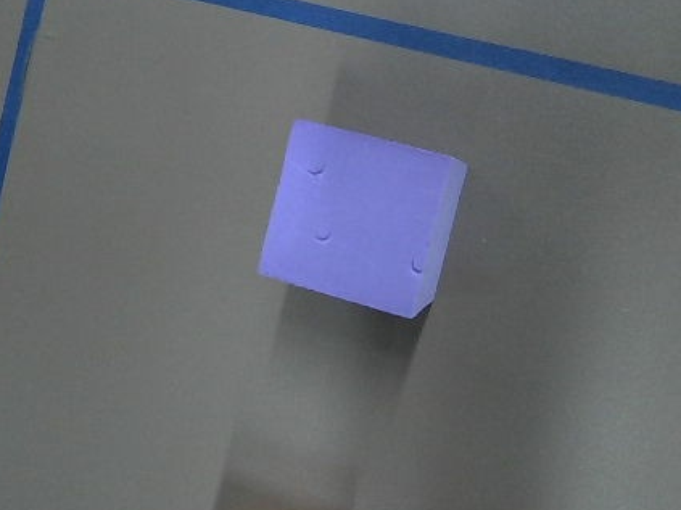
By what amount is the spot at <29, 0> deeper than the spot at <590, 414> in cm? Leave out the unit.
5.5
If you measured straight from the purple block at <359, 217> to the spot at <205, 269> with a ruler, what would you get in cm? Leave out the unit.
11.0
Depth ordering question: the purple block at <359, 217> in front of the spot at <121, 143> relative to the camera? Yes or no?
Yes
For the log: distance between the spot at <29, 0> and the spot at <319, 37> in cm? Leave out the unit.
15.1
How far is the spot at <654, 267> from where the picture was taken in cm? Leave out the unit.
29.9
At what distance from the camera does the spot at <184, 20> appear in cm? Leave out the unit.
34.4
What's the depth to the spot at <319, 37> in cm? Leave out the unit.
32.8
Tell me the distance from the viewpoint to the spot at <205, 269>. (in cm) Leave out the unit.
35.0
